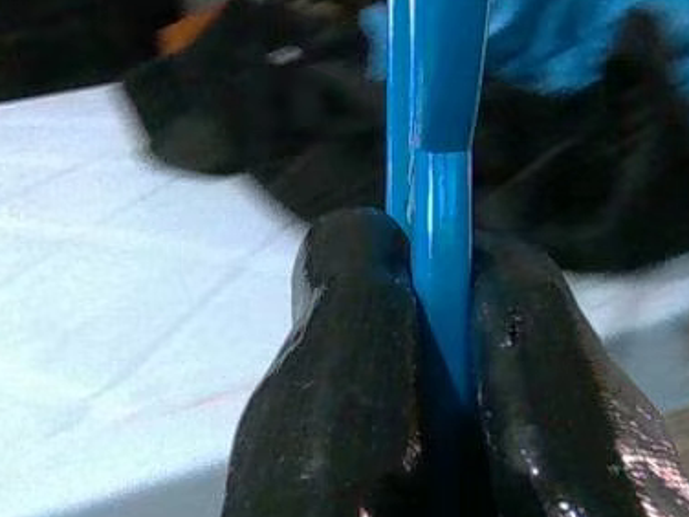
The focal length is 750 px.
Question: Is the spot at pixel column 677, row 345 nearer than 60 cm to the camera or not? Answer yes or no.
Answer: yes

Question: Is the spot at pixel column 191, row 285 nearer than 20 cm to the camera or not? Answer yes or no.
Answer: no

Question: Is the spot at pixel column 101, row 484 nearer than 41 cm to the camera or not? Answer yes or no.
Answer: yes

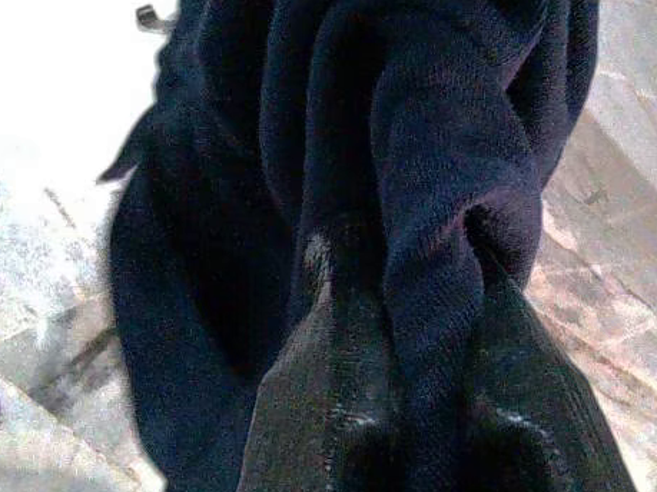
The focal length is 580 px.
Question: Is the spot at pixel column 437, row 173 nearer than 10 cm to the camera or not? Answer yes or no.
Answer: yes

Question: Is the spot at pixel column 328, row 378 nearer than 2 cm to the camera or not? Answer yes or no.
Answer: no

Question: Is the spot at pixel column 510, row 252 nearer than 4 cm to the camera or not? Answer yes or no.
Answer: no

